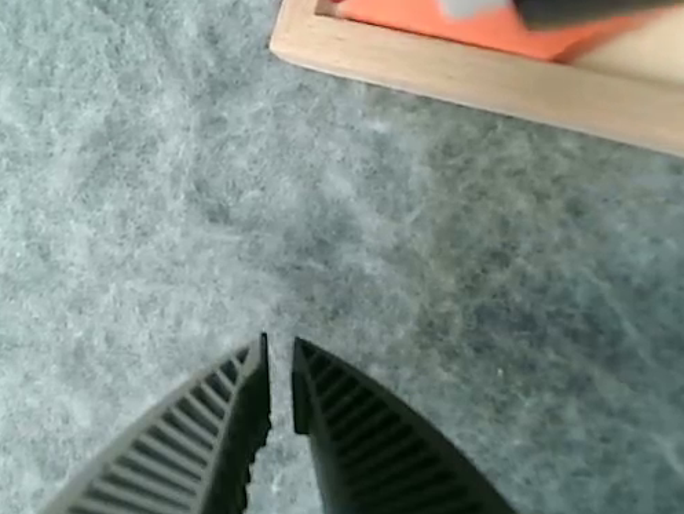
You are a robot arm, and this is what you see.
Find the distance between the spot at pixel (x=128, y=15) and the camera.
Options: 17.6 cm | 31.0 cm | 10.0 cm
17.6 cm
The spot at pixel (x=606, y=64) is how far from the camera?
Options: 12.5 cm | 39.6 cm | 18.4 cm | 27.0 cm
12.5 cm
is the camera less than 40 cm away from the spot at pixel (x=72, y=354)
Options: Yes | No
Yes
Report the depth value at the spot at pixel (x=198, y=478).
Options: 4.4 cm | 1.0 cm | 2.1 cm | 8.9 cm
8.9 cm
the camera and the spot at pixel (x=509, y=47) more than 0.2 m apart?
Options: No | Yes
No
